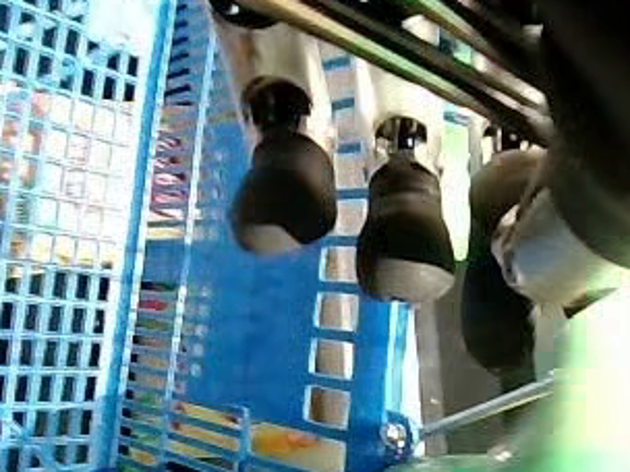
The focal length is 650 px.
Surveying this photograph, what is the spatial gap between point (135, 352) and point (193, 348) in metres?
0.05

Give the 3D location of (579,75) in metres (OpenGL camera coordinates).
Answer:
(0.026, 0.016, -0.063)

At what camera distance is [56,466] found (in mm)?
370

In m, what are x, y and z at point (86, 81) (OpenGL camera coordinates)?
(-0.125, 0.084, -0.396)

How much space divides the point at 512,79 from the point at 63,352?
1.109 ft

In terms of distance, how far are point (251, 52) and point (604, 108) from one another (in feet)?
0.28

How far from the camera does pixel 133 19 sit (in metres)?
0.41

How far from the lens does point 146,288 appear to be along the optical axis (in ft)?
1.29

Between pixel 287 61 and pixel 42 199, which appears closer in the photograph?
pixel 287 61

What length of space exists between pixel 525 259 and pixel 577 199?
2.4 cm

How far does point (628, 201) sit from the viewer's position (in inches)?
2.77

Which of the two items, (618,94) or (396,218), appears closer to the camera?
(618,94)

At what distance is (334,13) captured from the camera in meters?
0.08

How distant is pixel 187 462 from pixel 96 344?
9.3cm

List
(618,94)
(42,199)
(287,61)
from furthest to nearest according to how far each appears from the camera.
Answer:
1. (42,199)
2. (287,61)
3. (618,94)

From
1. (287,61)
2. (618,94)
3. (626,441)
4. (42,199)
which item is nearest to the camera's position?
(618,94)

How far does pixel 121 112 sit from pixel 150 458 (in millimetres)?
198

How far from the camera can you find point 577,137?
0.229ft

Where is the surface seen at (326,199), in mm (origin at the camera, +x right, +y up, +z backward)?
(3, 7, -134)

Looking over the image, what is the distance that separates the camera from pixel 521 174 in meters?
0.13

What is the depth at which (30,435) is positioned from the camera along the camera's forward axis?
36.5cm

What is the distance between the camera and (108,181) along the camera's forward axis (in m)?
0.40
